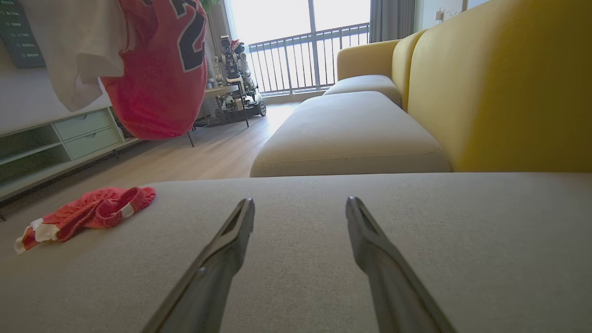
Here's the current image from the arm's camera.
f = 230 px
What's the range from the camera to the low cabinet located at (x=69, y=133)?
Approximately 173.4 cm.

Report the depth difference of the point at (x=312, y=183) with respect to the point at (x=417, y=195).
Around 8.1 cm deeper.

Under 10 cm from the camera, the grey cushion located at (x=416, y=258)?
Nope.

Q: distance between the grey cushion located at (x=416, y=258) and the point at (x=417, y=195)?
Just about 12.4 cm.

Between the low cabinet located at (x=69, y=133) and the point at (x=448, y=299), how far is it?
About 246.4 cm apart.

